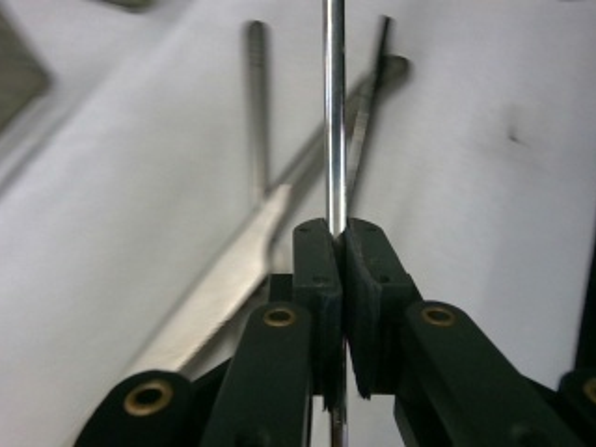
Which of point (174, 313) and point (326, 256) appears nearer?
point (326, 256)

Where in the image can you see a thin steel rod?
(334, 112)

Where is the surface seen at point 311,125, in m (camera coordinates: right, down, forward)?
(0.007, -0.050, 0.205)

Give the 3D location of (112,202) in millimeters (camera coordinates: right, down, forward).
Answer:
(-85, -10, 187)

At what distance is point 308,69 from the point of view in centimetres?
22.0

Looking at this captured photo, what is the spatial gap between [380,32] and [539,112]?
0.319 feet

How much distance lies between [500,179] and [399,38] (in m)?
0.10

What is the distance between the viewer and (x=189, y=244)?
17.8cm

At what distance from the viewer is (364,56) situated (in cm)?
22.5

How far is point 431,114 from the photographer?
20.9 cm

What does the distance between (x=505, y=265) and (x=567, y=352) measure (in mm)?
41

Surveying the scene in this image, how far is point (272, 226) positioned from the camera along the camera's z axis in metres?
0.18

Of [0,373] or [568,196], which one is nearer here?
[0,373]

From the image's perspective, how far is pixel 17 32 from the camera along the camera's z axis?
0.18 meters

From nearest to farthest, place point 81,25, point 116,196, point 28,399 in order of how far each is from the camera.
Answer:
1. point 28,399
2. point 116,196
3. point 81,25

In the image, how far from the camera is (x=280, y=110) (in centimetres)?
20.8

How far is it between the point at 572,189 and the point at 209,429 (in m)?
0.21

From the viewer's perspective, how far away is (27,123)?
0.20 meters
